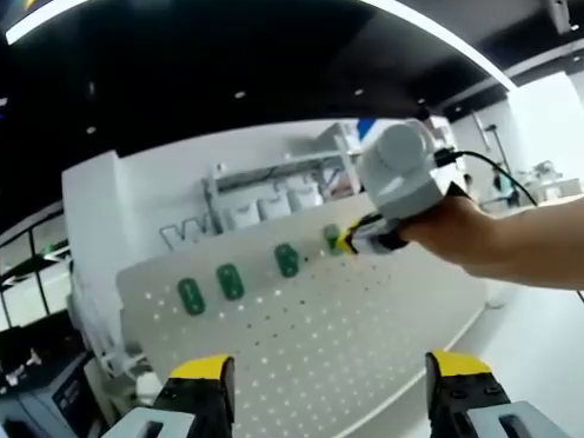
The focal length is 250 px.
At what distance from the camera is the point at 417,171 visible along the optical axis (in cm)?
17.9

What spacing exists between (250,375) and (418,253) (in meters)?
0.346

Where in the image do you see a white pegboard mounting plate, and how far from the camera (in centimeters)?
(334,329), 32.6 centimeters

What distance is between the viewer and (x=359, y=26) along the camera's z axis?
1870 millimetres

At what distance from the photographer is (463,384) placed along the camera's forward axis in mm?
61

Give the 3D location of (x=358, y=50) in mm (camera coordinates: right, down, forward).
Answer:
(643, -1862, 2210)

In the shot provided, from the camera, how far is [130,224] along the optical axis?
2270 mm

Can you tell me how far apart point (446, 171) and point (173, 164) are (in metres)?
2.932

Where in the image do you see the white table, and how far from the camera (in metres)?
(511, 352), 0.280 metres

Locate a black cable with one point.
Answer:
(499, 170)

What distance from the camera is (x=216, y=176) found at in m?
2.197

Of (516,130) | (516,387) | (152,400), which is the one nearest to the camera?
(516,387)

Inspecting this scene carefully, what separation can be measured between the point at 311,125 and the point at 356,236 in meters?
3.385

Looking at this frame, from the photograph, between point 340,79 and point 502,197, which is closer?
point 502,197

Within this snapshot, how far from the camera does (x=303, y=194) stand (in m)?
2.460

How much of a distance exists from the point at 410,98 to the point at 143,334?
436.5 cm

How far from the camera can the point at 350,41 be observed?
6.779ft

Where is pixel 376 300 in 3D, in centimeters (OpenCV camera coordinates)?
(12.9, 12.7, 35.9)

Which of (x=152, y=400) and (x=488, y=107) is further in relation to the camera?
(x=488, y=107)

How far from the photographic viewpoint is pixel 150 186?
2.491 meters
